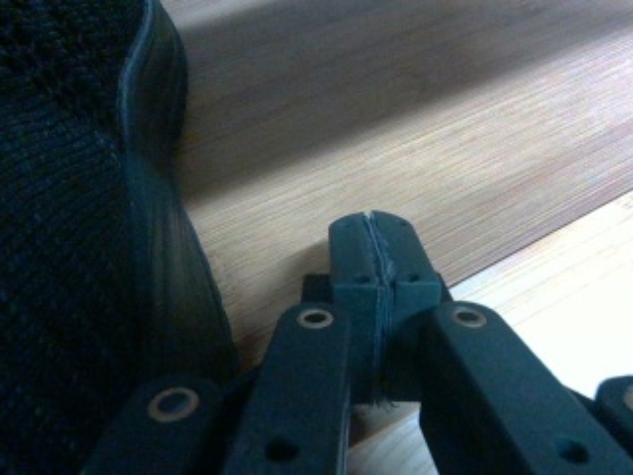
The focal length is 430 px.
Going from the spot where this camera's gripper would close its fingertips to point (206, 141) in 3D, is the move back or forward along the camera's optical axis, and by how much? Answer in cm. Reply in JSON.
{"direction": "forward", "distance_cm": 3.3}

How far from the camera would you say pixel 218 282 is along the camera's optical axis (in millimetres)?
117

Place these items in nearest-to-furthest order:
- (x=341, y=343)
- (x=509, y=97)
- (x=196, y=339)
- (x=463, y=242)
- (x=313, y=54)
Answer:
(x=341, y=343) < (x=196, y=339) < (x=463, y=242) < (x=509, y=97) < (x=313, y=54)

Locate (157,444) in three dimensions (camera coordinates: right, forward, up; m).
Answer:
(-0.018, 0.049, -0.024)

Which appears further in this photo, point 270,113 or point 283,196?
point 270,113

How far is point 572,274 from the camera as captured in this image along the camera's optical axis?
111 millimetres

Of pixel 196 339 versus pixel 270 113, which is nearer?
pixel 196 339

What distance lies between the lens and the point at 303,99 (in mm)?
154

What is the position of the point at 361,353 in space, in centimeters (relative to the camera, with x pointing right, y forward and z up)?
(0.8, 7.8, -2.1)

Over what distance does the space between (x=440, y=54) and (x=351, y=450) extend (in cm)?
14.1

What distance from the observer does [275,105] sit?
0.503 ft

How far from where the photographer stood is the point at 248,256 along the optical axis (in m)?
0.121

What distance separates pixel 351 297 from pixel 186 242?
4.9cm

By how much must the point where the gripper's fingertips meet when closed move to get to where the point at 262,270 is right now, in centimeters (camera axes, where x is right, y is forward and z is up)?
(-2.7, 0.5, -0.1)

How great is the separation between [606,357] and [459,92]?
0.096m

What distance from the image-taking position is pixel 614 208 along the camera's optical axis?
121 millimetres

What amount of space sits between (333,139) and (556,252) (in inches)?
2.96

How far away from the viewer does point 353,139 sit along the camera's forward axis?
0.142 metres

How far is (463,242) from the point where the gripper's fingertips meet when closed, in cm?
3.0

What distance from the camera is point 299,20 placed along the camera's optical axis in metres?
0.180

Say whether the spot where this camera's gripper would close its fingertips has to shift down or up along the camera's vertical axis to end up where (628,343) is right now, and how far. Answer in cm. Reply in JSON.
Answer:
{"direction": "down", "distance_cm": 1.8}

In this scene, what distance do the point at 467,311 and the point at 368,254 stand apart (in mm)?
21

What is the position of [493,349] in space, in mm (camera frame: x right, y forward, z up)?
(26, 61, -16)

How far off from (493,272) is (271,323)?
6.0cm

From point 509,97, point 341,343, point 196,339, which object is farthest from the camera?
point 509,97

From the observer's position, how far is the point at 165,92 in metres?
0.137

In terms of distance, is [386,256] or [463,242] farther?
[463,242]
